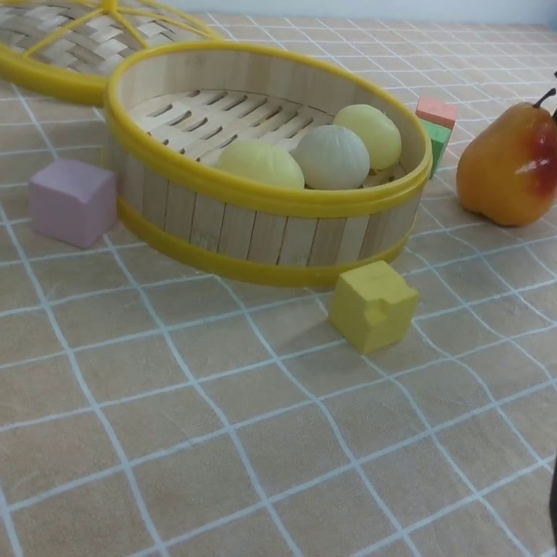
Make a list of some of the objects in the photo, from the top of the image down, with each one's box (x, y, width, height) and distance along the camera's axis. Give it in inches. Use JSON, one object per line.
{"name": "round wooden basket", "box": [104, 41, 328, 245], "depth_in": 20.5}
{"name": "red block", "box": [415, 97, 42, 34], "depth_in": 24.1}
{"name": "green block", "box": [421, 120, 30, 59], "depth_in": 23.1}
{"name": "white ball", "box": [292, 125, 79, 65], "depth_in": 18.2}
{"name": "purple block", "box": [28, 159, 89, 89], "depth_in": 15.4}
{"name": "yellow block", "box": [329, 261, 90, 93], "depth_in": 15.2}

